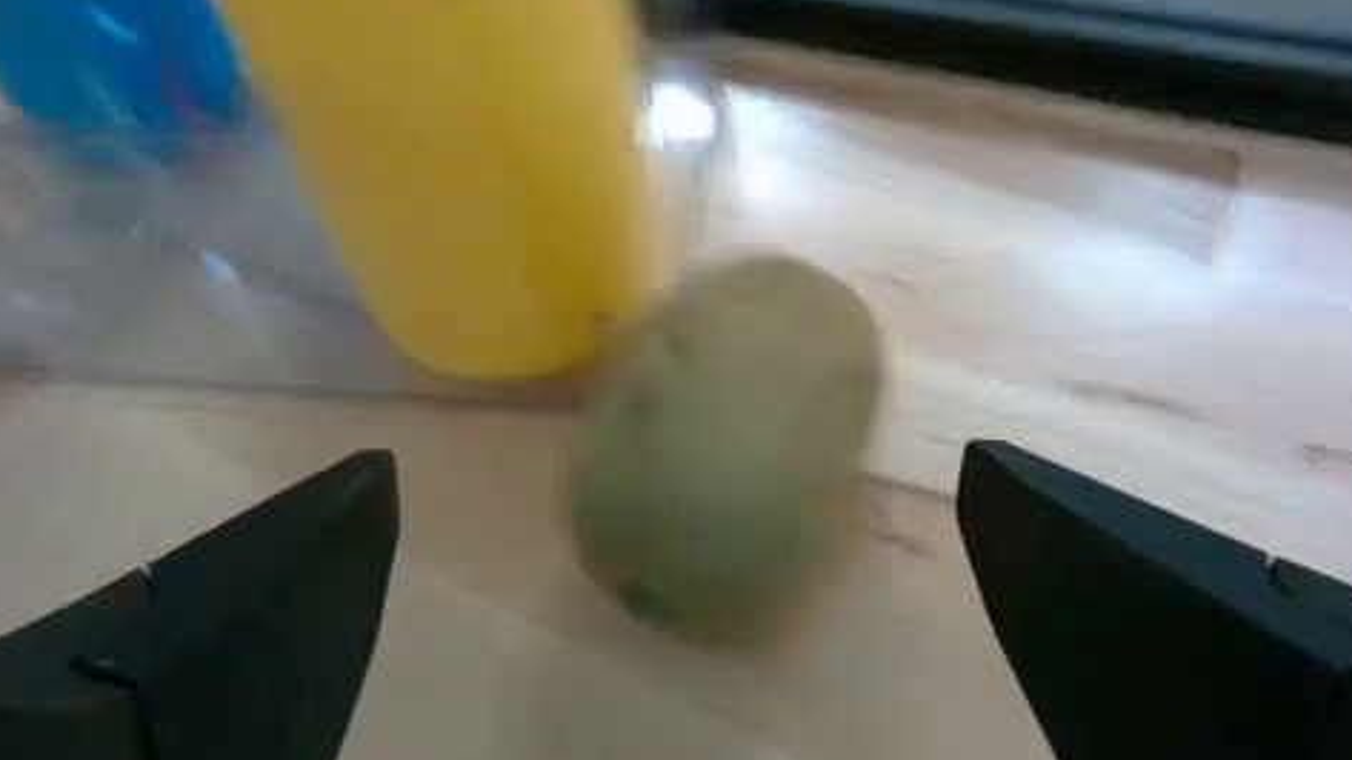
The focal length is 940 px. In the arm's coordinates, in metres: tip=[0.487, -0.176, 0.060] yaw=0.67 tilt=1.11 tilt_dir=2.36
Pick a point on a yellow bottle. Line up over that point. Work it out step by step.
Yellow bottle: pixel (418, 90)
Going straight down, the gripper lands at: (765, 715)
Gap right in the picture ≈ -0.038 m
Gap up in the picture ≈ 0.067 m
Picture right, in the arm's axes = (cos(yaw), sin(yaw)) = (cos(0.67), sin(0.67)) = (0.784, 0.621)
Picture up, in the arm's axes = (-sin(yaw), cos(yaw)) = (-0.621, 0.784)
Move = gap right · picture right + gap up · picture up = -0.038 · (0.784, 0.621) + 0.067 · (-0.621, 0.784) = (-0.071, 0.029) m
Goal = tip + move = (0.487, -0.176) + (-0.071, 0.029) = (0.416, -0.147) m
Length of the move = √((-0.071)² + 0.029²) = 0.077 m
Lined up before the move (within 0.02 m)? 0.077 ≥ 0.02, so no
